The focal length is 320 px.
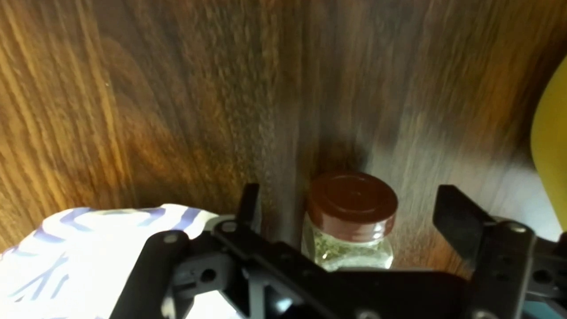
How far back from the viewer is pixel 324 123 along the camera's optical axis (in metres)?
0.17

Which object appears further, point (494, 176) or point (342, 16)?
point (494, 176)

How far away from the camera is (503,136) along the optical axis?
181mm

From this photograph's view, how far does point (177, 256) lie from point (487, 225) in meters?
0.11

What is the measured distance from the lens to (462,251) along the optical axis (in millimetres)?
134

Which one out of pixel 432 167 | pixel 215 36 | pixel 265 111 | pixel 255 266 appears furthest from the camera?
pixel 432 167

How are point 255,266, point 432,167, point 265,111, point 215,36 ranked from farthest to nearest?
point 432,167 > point 265,111 > point 215,36 > point 255,266

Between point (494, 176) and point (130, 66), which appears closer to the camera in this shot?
point (130, 66)

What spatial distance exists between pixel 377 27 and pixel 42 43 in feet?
0.47

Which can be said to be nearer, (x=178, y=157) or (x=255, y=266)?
(x=255, y=266)

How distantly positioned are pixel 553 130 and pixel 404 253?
0.374 ft

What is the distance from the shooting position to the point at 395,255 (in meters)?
0.22

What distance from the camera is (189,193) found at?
0.18 m

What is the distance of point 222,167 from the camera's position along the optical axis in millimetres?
174

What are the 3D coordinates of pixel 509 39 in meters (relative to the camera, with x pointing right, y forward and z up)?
(0.106, 0.153, 0.057)

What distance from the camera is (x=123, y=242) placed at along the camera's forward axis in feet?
0.50

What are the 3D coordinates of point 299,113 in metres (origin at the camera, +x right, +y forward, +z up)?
(0.007, 0.162, 0.024)

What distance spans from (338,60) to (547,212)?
0.18 m

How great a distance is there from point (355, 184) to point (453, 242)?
51mm

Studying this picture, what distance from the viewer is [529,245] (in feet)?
0.34

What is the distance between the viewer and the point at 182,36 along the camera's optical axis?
13.8cm

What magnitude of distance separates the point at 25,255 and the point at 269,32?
0.14 m

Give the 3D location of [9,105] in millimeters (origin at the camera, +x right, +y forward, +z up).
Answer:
(-123, 146, 25)
